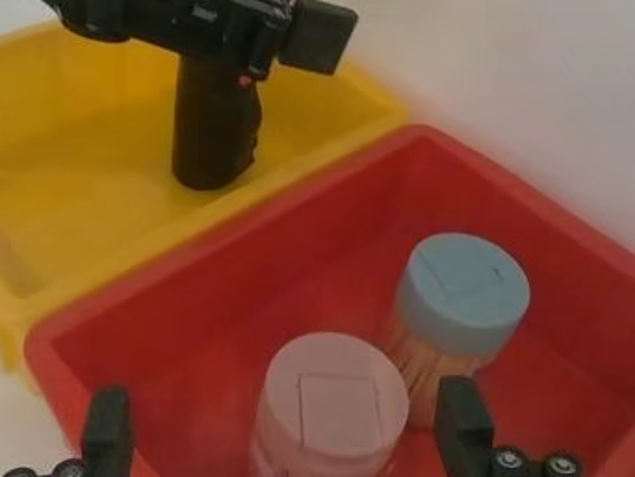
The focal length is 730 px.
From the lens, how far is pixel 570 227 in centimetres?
35.3

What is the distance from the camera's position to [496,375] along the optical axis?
1.172 feet

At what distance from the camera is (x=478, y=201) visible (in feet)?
1.235

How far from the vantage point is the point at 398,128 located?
383 millimetres

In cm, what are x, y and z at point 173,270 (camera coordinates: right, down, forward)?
(-5.8, 1.3, 29.0)

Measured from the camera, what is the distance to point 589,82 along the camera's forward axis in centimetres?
35.2

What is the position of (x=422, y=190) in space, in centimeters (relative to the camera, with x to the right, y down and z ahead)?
(5.5, -2.6, 39.6)

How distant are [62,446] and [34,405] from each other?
0.080ft

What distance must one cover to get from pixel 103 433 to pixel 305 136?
1.056 ft

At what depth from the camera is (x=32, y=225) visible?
14.90 inches

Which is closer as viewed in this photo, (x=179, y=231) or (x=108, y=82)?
(x=179, y=231)

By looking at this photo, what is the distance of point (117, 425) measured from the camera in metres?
0.153

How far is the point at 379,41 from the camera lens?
1.428ft

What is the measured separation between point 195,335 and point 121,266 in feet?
0.177

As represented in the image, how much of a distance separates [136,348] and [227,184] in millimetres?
144

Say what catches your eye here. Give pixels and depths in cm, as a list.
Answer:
- grey-lidded jar (459,296): 27.3 cm
- pink-lidded jar (329,416): 22.6 cm

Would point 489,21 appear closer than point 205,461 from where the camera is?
No
